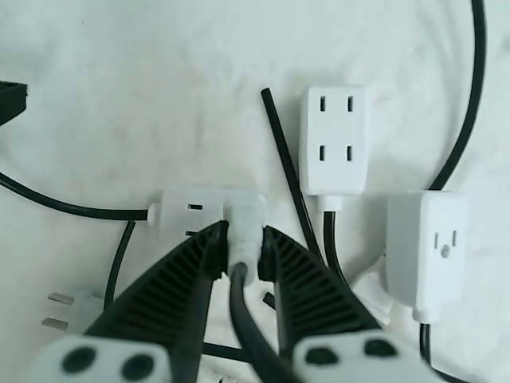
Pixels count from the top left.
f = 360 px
the boxy four-slot outlet @ (335,140) tip-to-tip length: 4.8 centimetres.
the loose plug @ (80,306) camera depth: 18.5 centimetres.
the boxy four-slot outlet @ (335,140) width across: 3.0 centimetres.
the loose plug @ (80,306) distance from the grounded outlet @ (426,243): 16.6 centimetres.
